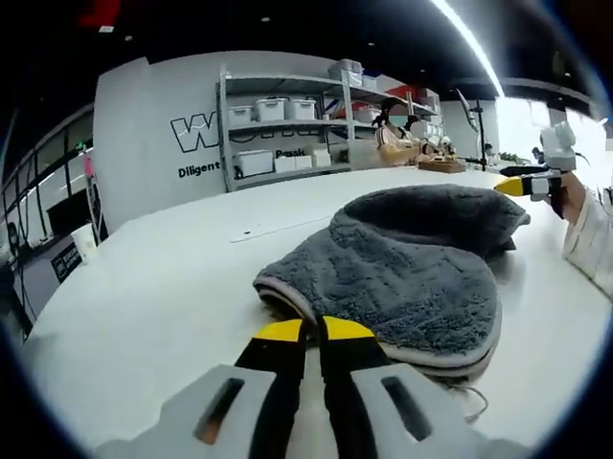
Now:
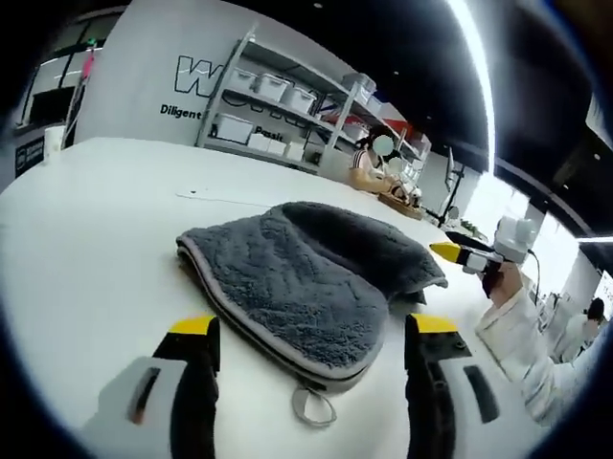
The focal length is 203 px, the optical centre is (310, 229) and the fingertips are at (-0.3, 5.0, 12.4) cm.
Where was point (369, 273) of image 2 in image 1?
[456, 240]
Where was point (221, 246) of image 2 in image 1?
[311, 271]
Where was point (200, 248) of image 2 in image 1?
[290, 283]
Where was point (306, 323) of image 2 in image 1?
[426, 319]
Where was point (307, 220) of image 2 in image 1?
[374, 213]
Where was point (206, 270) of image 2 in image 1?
[307, 308]
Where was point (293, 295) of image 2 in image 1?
[402, 295]
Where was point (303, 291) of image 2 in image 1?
[408, 287]
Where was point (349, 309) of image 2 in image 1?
[459, 285]
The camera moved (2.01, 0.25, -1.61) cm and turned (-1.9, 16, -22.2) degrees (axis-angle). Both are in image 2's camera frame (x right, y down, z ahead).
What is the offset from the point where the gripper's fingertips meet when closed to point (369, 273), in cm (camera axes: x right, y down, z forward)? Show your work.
In image 1: (456, 240)
Lens distortion: too large to triangulate
Depth by eye ≈ 21.2 cm
Right of the camera ≈ 6.4 cm
Down from the camera ≈ 4.7 cm
Offset = (right, down, depth) - fingertips = (6.4, 4.7, 21.2) - (-0.3, 5.0, 12.4) = (6.7, -0.3, 8.8) cm
Would closing now pinch that exact spot? no
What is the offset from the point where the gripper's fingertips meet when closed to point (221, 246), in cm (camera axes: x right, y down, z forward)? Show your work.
In image 1: (311, 271)
Lens distortion: too large to triangulate
Depth by eye ≈ 16.2 cm
Right of the camera ≈ -7.6 cm
Down from the camera ≈ 1.4 cm
Offset = (right, down, depth) - fingertips = (-7.6, 1.4, 16.2) - (-0.3, 5.0, 12.4) = (-7.3, -3.6, 3.8) cm
Would closing now pinch that exact spot? no
